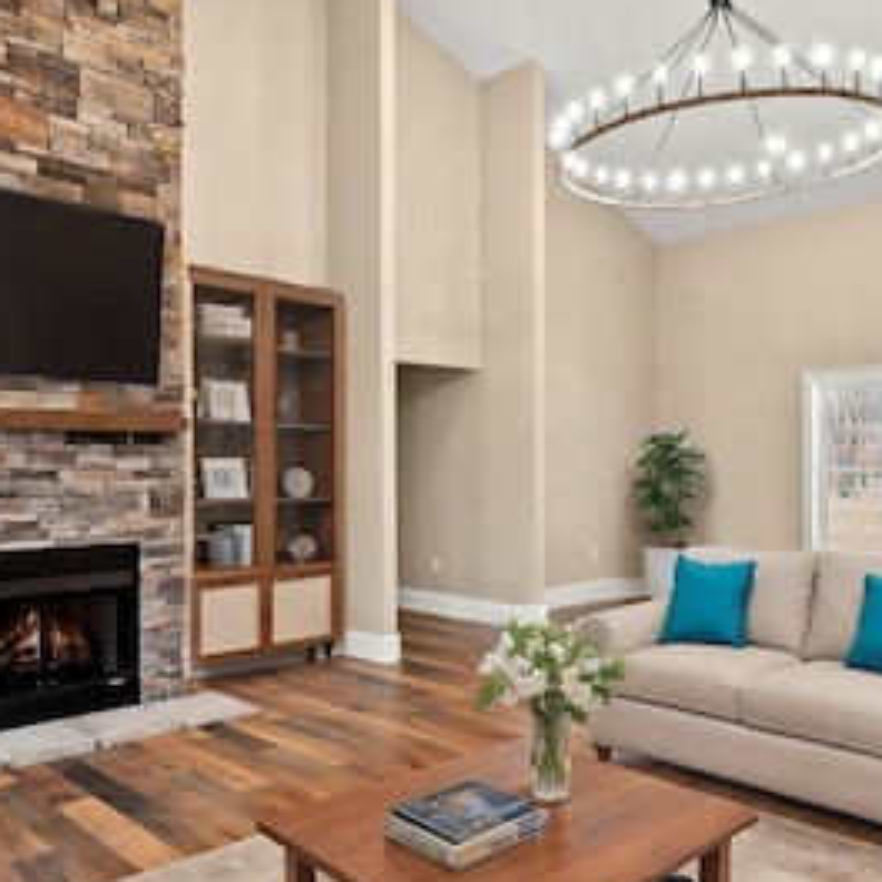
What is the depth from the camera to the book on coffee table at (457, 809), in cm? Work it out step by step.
Edges: (389, 827), (538, 806)
Physical span across the view ≈ 37.0 cm
Apparent span = √((538 - 389)² + (827 - 806)²) = 150 px
Focal length ≈ 950 px
Distance from the camera = focal length · physical span / apparent span = 950 · 37.0 / 150 = 234.3 cm
